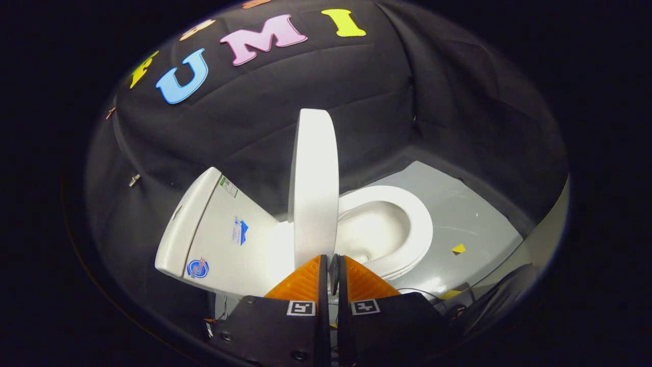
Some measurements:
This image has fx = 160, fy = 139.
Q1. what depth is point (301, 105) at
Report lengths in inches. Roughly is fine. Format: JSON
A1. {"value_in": 28}

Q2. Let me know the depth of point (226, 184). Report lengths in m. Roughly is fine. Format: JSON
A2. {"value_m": 0.43}

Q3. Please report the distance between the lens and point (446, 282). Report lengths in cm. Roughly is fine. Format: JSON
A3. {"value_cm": 50}

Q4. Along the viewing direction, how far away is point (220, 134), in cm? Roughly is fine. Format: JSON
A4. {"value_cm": 65}

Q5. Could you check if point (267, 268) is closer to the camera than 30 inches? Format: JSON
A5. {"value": true}

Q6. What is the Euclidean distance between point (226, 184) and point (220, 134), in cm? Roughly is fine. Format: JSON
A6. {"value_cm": 44}

